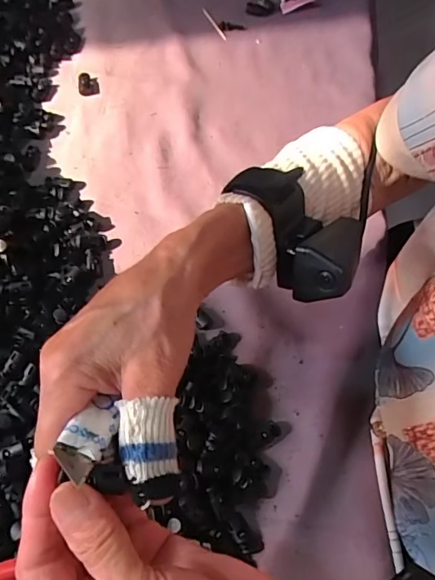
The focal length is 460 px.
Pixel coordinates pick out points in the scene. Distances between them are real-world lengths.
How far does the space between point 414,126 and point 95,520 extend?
0.916ft

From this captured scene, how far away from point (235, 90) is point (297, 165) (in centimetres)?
27.5

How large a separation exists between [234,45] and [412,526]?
1.740 feet

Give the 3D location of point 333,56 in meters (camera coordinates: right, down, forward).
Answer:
(0.134, -0.279, 0.572)

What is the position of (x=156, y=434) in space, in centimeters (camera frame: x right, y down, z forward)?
(-2.8, 6.3, 19.5)

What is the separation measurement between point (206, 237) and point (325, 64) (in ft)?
1.40

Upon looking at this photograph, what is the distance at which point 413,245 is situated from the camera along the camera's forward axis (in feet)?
1.20

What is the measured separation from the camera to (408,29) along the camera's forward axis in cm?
148.3

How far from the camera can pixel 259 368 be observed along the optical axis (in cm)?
39.0

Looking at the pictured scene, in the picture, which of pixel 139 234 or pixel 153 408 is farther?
pixel 139 234

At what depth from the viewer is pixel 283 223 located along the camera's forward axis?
27.6 centimetres

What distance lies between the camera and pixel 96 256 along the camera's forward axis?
16.53 inches

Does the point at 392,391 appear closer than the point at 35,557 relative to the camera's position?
No

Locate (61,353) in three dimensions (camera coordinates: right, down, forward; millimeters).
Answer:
(-70, 28, 198)

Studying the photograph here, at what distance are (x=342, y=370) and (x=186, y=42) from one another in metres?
0.43

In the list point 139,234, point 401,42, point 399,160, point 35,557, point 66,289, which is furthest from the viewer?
point 401,42

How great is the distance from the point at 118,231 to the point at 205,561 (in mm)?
314

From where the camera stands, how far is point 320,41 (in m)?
0.58

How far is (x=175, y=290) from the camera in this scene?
0.21m

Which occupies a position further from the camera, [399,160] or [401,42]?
[401,42]

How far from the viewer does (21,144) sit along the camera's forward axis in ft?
1.55

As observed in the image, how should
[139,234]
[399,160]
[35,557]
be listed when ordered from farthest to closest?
[139,234] > [399,160] > [35,557]

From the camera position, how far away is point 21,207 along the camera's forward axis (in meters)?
0.42
